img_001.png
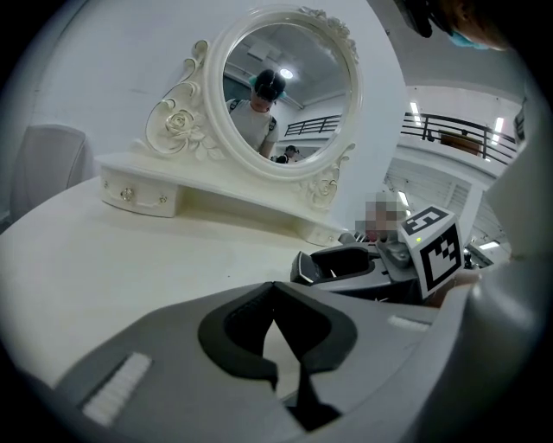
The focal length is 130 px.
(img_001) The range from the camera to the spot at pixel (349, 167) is 50.5 centimetres.
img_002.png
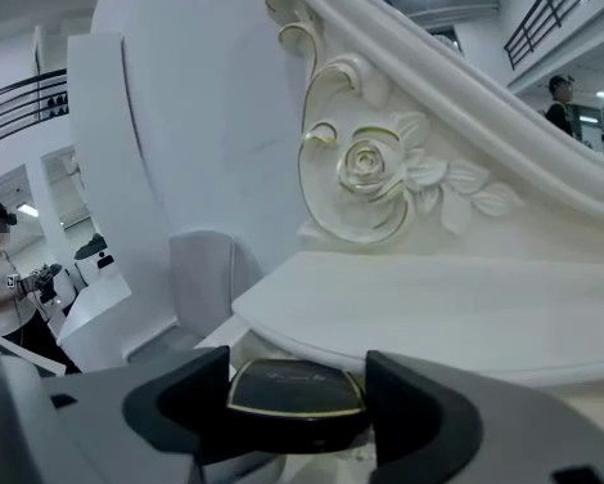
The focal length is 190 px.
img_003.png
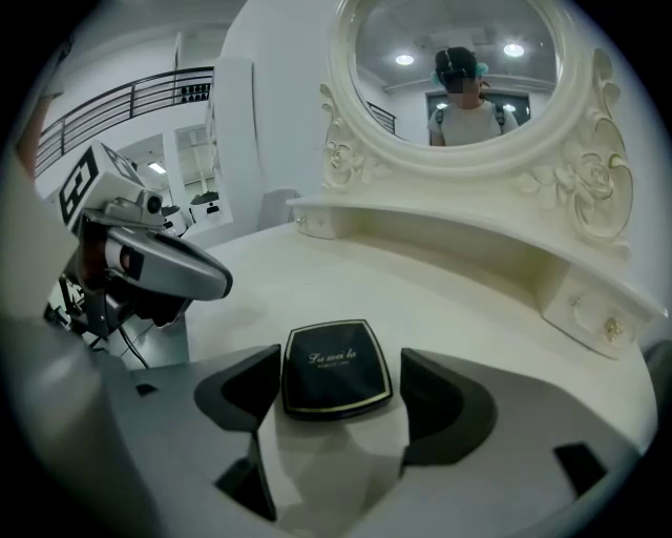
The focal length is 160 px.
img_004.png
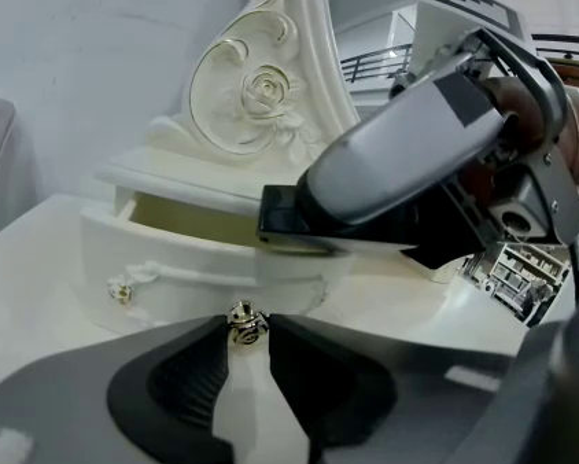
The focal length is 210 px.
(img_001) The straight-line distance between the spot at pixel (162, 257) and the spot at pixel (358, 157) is 73.5 centimetres.
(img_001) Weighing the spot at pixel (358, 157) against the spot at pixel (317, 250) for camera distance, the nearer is the spot at pixel (317, 250).
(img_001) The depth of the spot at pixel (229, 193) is 24.8 centimetres.
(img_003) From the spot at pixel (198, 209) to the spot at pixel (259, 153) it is 158.6 centimetres.
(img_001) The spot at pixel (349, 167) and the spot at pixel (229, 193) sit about 52.1 centimetres from each other.
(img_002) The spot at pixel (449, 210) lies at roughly 15.1 centimetres from the camera.
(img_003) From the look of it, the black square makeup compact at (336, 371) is 9.8 centimetres from the camera.
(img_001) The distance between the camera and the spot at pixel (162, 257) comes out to 14.7 centimetres.
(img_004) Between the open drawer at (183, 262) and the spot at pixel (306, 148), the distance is 23.8 centimetres.
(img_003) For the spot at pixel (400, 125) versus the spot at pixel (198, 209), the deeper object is the spot at pixel (198, 209).
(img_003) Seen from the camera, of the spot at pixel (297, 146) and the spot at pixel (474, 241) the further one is the spot at pixel (297, 146).
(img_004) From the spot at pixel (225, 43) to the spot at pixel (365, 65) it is 571.1 centimetres.
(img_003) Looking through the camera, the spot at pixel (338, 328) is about 12.0 centimetres away.
